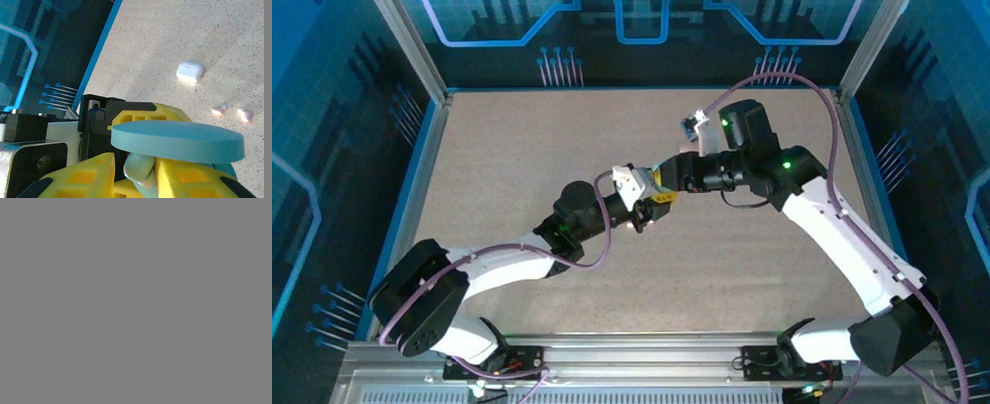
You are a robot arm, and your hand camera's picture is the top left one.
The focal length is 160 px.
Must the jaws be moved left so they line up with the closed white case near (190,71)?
No
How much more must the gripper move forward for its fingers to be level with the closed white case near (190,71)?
28.9 cm
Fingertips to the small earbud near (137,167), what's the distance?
0.9 cm
